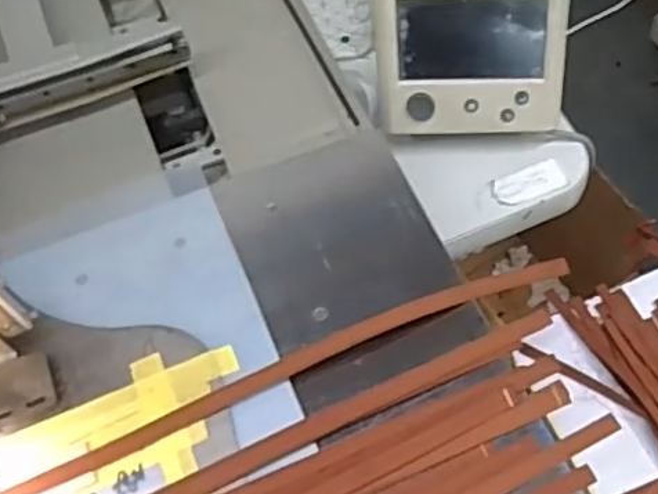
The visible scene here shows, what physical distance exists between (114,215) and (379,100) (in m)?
0.302

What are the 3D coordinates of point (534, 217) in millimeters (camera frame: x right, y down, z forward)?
(230, -33, 848)

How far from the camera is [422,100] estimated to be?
842 millimetres

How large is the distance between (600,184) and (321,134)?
0.676 metres

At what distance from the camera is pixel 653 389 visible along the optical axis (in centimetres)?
92.5

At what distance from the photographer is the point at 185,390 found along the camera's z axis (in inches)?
25.25

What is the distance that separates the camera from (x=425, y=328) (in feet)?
2.137

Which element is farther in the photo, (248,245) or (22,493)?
(248,245)

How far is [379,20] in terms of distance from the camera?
2.660 feet

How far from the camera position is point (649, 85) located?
1882mm

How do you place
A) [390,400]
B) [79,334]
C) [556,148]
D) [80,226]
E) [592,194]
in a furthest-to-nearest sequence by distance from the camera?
[592,194]
[556,148]
[80,226]
[79,334]
[390,400]

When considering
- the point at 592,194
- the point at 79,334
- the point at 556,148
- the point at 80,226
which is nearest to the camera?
the point at 79,334

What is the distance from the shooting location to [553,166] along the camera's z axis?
0.861 m

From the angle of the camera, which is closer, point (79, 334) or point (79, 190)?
point (79, 334)

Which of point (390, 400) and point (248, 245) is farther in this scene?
point (248, 245)

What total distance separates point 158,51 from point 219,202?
16.8 cm

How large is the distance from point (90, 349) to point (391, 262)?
0.256m

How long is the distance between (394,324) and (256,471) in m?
0.161

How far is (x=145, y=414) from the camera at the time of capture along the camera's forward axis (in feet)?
2.098

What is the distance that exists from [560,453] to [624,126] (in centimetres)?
158.1

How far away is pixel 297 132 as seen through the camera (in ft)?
2.578

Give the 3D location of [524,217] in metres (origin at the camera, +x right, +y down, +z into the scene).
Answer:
(0.218, -0.033, 0.843)

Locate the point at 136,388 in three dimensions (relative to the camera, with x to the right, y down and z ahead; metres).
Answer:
(-0.150, 0.113, 0.650)
